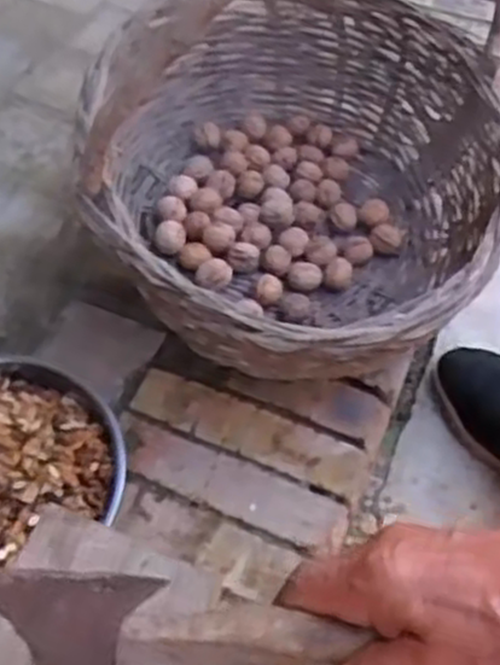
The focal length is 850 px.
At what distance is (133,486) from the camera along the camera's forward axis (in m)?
0.781

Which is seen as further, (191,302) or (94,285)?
(94,285)

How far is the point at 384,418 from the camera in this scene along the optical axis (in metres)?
0.821

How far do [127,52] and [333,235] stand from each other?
28.8 cm

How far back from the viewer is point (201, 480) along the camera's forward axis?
2.582ft

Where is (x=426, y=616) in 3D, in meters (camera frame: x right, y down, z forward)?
(0.080, 0.126, 0.393)

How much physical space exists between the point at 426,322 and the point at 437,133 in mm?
311

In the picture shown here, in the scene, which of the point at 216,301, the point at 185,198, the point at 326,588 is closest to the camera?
the point at 326,588

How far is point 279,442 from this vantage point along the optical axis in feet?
2.640

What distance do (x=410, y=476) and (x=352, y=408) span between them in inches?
3.45

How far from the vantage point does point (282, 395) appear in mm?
828

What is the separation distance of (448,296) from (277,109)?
39.9 centimetres

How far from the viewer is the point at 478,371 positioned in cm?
85.8

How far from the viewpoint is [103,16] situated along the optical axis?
45.01 inches

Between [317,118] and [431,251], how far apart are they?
0.224 meters

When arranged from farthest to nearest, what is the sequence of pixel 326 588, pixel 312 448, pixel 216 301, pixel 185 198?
1. pixel 185 198
2. pixel 312 448
3. pixel 216 301
4. pixel 326 588

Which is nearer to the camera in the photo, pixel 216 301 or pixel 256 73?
pixel 216 301

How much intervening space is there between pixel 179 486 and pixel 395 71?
1.619 feet

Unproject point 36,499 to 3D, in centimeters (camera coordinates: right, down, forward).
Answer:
(-16.0, 12.4, 68.3)

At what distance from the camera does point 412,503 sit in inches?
32.20

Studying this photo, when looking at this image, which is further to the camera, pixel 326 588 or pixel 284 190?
pixel 284 190

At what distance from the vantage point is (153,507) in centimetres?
77.1

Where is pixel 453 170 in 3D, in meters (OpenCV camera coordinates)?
(0.217, -0.173, 0.876)
